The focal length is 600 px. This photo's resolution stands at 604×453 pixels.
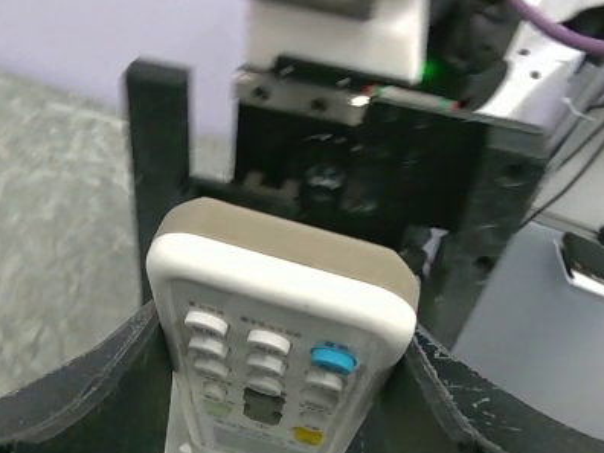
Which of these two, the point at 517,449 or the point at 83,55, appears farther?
the point at 83,55

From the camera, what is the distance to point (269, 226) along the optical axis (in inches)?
4.62

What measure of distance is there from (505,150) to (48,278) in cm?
43.1

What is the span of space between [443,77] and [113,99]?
1.774 feet

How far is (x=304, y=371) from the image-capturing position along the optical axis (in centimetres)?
12.5

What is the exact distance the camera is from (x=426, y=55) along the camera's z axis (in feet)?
0.997

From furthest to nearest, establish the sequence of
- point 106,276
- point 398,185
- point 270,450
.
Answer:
point 106,276 → point 398,185 → point 270,450

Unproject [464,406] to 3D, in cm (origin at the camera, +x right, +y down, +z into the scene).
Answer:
(2.5, 2.7, 8.9)

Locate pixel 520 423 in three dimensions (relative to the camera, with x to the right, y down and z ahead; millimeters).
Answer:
(30, 27, 81)

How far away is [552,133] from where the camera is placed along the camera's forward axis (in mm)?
764

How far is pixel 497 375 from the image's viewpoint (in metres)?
0.600

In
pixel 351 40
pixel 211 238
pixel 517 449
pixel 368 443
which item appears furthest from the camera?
pixel 368 443

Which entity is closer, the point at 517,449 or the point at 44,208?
the point at 517,449

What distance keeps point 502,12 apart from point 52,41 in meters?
0.585

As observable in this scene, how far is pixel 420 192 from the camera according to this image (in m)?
0.214

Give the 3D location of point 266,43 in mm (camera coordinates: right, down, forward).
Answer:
(-12, -60, 200)

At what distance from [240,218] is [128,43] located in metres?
0.675

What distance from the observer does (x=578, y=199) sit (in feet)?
2.948

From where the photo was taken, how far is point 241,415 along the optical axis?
149 mm

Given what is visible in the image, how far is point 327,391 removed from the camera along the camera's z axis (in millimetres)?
127

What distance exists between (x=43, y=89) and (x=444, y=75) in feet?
1.844

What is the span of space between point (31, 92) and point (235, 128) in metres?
0.571

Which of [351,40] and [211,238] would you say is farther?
[351,40]
